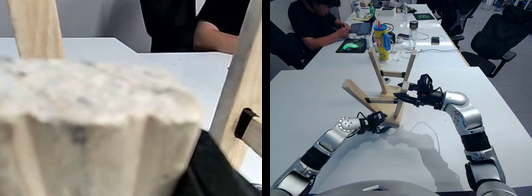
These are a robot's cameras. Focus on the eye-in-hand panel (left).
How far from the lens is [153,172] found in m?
0.063

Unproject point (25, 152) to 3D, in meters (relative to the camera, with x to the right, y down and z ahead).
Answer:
(-0.022, 0.012, 0.054)

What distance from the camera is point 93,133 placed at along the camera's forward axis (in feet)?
0.177

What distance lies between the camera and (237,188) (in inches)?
2.43

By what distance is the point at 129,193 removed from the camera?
64 millimetres

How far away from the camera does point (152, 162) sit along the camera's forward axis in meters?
0.062

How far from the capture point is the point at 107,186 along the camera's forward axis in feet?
0.199

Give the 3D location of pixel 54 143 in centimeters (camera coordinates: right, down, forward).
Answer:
(-1.6, 0.9, 5.3)

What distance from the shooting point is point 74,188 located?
0.194 ft

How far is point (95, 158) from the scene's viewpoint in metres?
0.057

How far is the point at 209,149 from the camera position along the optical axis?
0.071 m
